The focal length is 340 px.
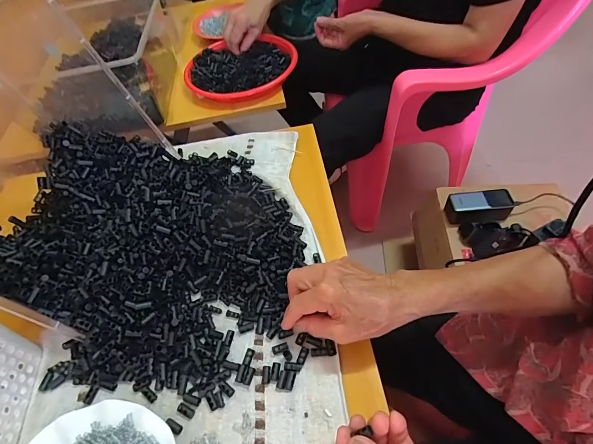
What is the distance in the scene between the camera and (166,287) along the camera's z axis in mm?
436

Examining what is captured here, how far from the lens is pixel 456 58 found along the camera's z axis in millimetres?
705

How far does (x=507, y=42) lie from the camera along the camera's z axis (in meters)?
0.699

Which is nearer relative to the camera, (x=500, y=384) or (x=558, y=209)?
(x=500, y=384)

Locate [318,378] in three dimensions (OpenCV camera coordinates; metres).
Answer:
(0.024, 0.171, 0.372)

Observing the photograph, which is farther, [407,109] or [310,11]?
[310,11]

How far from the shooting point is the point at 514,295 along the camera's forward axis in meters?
0.349

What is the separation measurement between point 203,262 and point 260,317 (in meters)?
0.105

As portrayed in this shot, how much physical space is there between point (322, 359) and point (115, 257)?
0.921 ft

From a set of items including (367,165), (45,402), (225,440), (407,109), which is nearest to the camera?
(225,440)

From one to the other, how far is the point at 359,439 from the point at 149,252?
0.317m

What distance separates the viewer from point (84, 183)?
497 millimetres

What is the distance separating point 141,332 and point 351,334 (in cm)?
24.6

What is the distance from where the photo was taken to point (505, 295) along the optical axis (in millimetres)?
349

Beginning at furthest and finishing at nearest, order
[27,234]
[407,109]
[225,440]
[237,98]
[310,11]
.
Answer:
1. [310,11]
2. [407,109]
3. [237,98]
4. [27,234]
5. [225,440]

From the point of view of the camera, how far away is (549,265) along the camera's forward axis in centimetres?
35.2

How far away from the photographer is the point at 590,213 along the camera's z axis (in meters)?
1.376

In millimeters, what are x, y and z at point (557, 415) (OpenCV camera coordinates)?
(268, 198, 350)

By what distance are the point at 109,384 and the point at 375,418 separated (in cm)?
29.5

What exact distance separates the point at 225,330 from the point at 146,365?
9.4 centimetres

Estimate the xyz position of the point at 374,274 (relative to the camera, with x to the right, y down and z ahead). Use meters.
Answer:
(0.080, 0.054, 0.352)

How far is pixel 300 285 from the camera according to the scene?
367 millimetres
